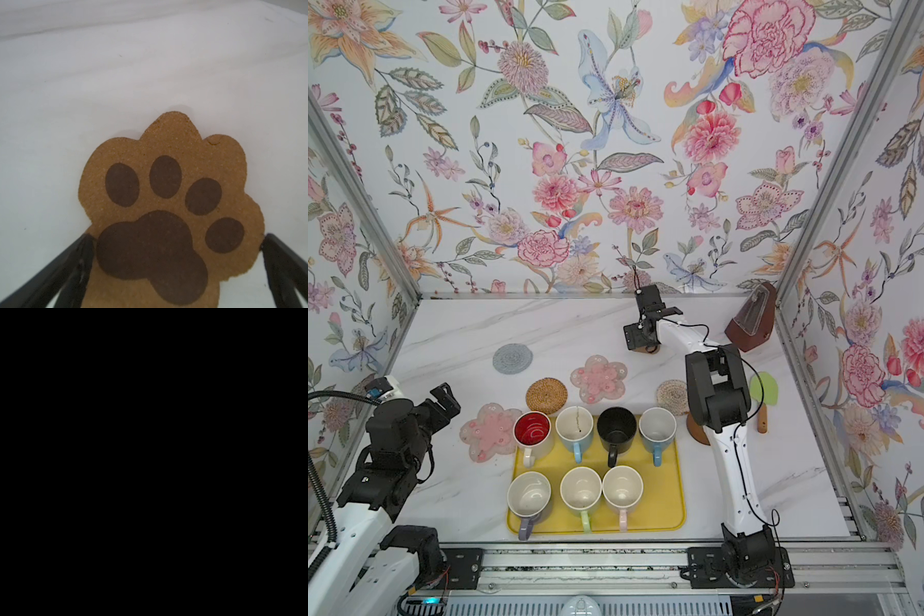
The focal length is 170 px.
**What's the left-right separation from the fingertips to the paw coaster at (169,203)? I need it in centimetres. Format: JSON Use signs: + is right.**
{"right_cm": -0.2}

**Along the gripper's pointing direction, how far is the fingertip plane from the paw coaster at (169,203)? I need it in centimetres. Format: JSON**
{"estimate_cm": 1.0}

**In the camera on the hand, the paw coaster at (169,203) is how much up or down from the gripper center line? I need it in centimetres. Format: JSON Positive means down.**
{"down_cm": -1.8}

